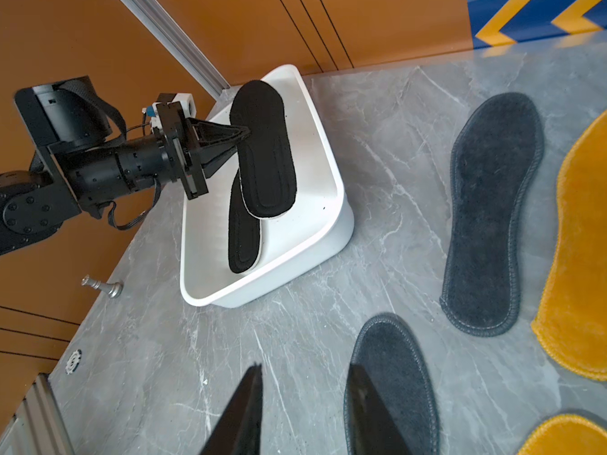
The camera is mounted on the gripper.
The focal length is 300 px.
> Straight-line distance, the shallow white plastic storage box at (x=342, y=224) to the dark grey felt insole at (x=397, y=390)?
Close to 15.8 centimetres.
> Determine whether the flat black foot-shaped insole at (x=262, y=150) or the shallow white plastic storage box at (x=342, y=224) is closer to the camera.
The shallow white plastic storage box is the nearer one.
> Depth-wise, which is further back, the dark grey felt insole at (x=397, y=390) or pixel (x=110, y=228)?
Pixel (x=110, y=228), by depth.
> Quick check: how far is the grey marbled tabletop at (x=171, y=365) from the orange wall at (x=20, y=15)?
My estimate is 62.0 centimetres.
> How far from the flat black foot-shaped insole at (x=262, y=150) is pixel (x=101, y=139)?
Close to 17.7 centimetres.
